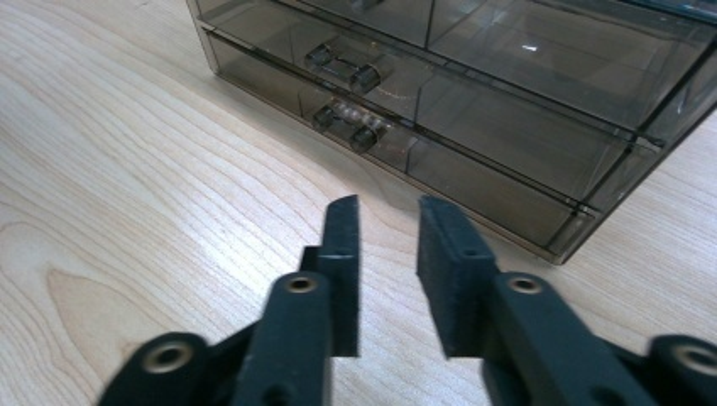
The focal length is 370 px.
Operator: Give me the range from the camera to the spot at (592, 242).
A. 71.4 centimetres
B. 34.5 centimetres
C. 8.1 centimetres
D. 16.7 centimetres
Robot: D
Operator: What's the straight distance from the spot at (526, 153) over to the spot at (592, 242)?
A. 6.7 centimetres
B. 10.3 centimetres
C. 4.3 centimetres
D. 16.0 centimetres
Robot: A
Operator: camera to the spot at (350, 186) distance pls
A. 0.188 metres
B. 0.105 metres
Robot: A
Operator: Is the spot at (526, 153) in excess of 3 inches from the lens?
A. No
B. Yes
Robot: B
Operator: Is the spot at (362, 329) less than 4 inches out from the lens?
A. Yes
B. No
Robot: B
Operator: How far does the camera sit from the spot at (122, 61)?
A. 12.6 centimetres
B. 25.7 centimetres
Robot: B
